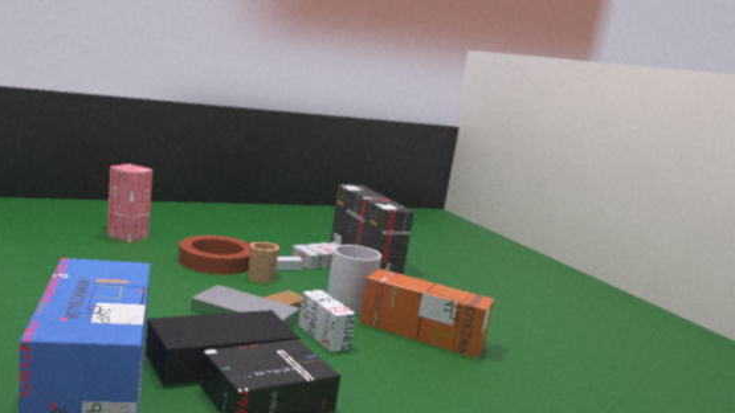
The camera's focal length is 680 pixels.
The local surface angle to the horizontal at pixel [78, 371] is 90°.
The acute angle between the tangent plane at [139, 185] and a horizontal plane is 90°.
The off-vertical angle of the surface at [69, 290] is 90°.
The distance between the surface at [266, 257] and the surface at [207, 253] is 0.091 m.
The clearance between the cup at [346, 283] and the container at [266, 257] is 0.084 m.
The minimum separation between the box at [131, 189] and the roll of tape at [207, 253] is 0.087 m.
